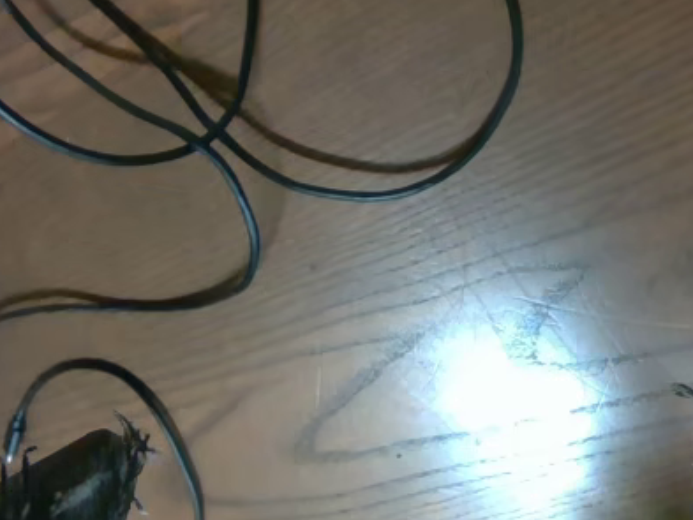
Prompt: From the camera's point of view, is pixel [494, 55] more than 4.3 inches away?
Response: yes

Prompt: How far away does pixel [649, 62] sit from the point where this was shot, in inches? Roughly is fine. Leave out the unit.
Response: 9

Prompt: i need the depth for pixel [113, 191]
I need it in inches. Roughly is fine. Leave out the unit.
Response: 12

Prompt: what depth is pixel [309, 154] at
I need it in inches. Roughly is fine. Leave out the unit.
Response: 11

Prompt: Estimate the real-world distance between pixel [649, 62] and pixel [113, 191]. I need it in inches. Roughly is fine. Leave out the unit.
Response: 10

Prompt: Estimate how far pixel [309, 154] lies from pixel [494, 55] in the physical scene. I need it in inches. Roughly is fine. Leave out the unit.
Response: 4

Prompt: Find the depth of pixel [325, 118]. I need it in inches. Roughly is fine. Leave out the unit.
Response: 11

